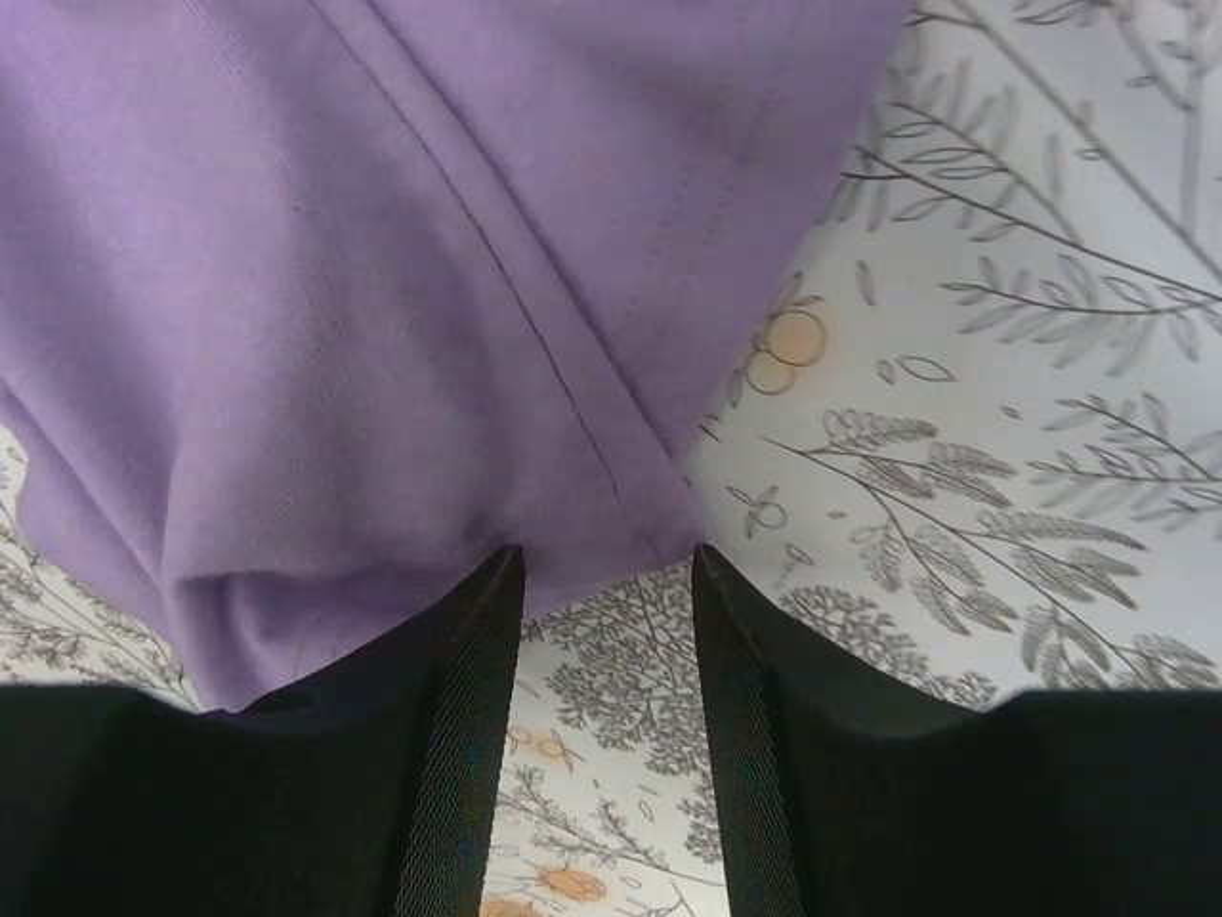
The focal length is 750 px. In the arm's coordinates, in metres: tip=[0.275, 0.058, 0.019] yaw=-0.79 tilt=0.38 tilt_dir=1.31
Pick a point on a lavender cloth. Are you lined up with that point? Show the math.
Lavender cloth: at (384, 287)
Going straight down, the gripper lands at: (607, 554)
Error right in the image ≈ -0.034 m
Error up in the image ≈ 0.056 m
Image right, in the arm's axes = (cos(yaw), sin(yaw)) = (cos(-0.79), sin(-0.79)) = (0.704, -0.710)
Image up, in the arm's axes = (-sin(yaw), cos(yaw)) = (0.710, 0.704)
Move = error right × image right + error up × image up = -0.034 × (0.704, -0.710) + 0.056 × (0.710, 0.704) = (0.016, 0.064) m
Goal = tip + move = (0.275, 0.058) + (0.016, 0.064) = (0.291, 0.122) m
Length of the move = √(0.016² + 0.064²) = 0.066 m
Lined up (within 0.02 m)? 0.066 ≥ 0.02, so no
